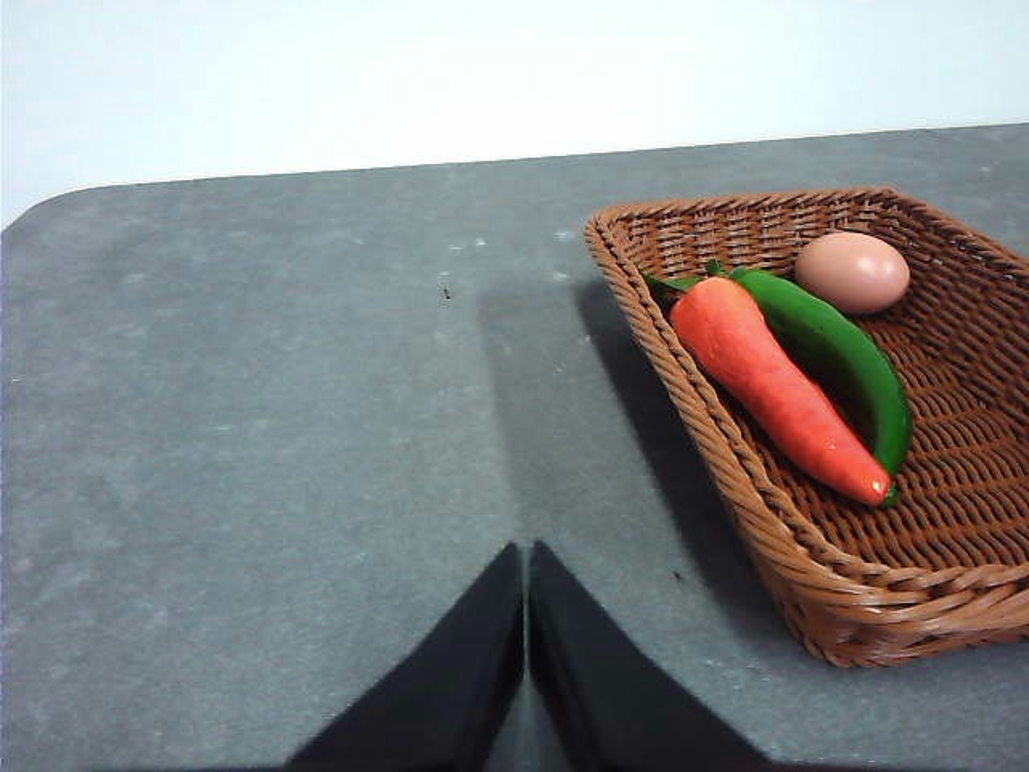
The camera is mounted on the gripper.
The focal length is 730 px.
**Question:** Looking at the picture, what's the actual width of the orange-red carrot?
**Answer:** 28 mm

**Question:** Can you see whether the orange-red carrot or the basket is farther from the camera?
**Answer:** the orange-red carrot

